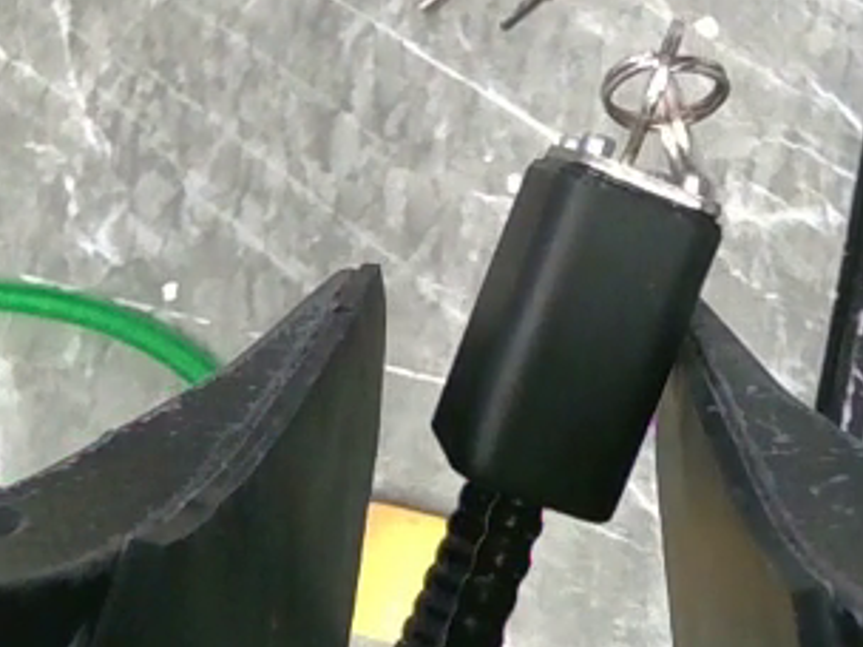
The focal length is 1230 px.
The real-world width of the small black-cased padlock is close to 2.0 cm.
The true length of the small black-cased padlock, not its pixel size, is 3.2 cm.
